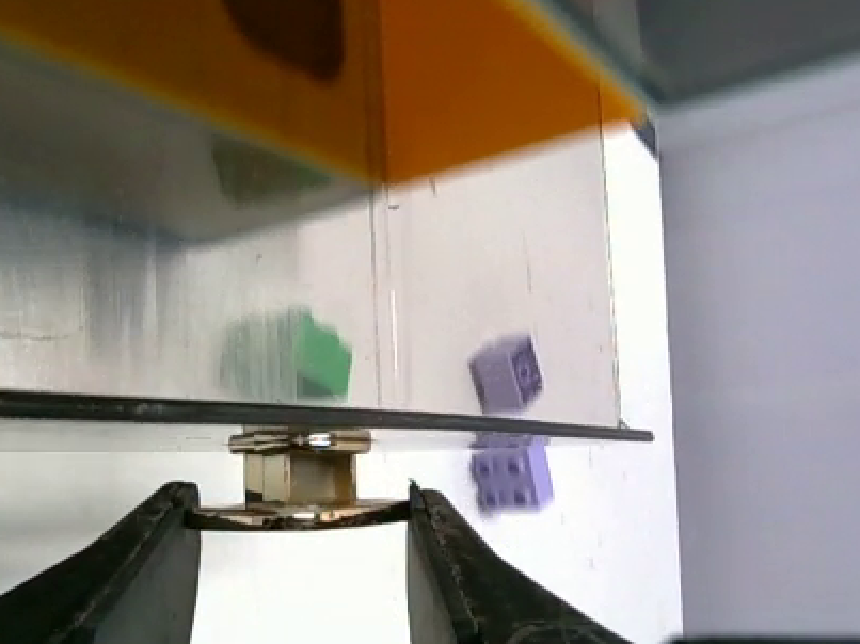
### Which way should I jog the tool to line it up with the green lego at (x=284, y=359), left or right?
Left for the green lego at (x=284, y=359).

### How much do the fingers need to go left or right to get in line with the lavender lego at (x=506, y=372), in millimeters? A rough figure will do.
My estimate is 48 mm to the right.

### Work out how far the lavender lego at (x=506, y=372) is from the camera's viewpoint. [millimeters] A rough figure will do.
Roughly 207 mm.

